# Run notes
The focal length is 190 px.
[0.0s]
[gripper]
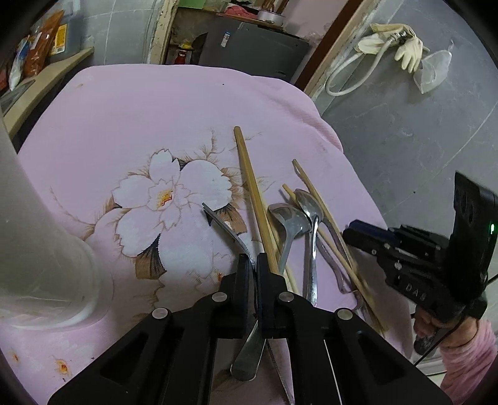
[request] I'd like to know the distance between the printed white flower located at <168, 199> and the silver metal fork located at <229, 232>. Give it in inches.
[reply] 2.1in
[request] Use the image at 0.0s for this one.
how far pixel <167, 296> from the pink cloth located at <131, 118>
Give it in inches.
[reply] 7.1in
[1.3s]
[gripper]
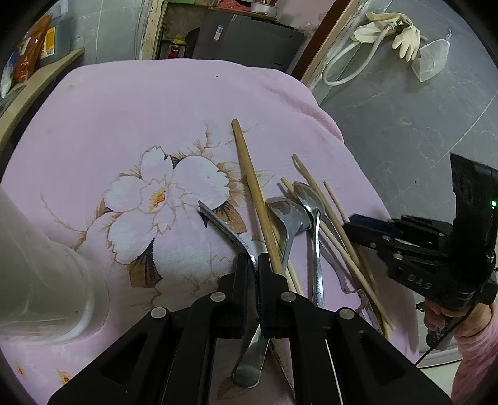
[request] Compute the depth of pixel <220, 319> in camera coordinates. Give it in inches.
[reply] 2.7in
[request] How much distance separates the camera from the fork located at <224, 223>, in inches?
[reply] 5.2in
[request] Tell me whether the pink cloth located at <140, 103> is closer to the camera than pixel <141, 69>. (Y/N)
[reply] Y
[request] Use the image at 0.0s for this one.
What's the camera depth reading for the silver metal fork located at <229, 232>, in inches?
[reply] 5.5in
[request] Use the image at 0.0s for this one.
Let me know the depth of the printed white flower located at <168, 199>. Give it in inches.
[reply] 5.3in
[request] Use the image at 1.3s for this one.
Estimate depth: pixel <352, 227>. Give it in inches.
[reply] 6.4in
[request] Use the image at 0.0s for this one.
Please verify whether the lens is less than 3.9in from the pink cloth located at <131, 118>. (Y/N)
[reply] N
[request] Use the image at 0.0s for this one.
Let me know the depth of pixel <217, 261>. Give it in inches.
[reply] 5.0in
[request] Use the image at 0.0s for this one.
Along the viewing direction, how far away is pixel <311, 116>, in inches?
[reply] 11.8in
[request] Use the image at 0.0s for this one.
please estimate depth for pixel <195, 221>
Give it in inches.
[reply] 5.3in
